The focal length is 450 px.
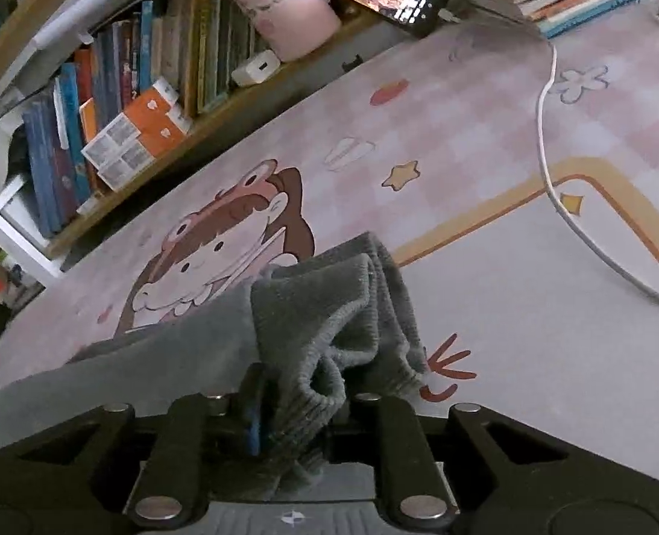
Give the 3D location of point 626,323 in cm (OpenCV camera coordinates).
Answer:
(9.9, 1.8, 12.5)

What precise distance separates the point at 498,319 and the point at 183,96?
0.531 meters

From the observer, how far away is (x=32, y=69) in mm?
646

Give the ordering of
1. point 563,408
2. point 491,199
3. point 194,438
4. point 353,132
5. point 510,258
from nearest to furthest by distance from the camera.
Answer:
point 194,438 → point 563,408 → point 510,258 → point 491,199 → point 353,132

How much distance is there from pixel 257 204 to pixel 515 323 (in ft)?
0.813

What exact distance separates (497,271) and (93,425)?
154mm

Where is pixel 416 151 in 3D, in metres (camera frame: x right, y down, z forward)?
(0.055, -0.072, 0.270)

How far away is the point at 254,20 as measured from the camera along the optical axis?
0.443m

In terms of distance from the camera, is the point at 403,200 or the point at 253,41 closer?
the point at 403,200

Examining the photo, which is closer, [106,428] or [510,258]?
[106,428]

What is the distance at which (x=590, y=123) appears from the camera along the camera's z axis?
195mm

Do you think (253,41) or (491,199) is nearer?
(491,199)

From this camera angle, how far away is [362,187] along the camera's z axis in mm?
278

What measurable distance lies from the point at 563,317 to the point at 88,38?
590 mm

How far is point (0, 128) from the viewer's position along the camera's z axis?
1.687 feet

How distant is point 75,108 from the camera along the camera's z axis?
1.809ft

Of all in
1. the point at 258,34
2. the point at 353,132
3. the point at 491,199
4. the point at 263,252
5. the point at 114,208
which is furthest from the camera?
the point at 114,208

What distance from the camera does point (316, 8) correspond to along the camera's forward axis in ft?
1.428

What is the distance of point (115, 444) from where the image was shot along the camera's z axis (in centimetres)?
6.8

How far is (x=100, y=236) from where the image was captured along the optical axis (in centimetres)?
65.6

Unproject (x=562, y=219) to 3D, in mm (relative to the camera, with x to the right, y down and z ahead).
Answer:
(98, -20, 170)

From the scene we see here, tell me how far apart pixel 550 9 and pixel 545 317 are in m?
0.245

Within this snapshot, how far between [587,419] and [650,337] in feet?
0.112
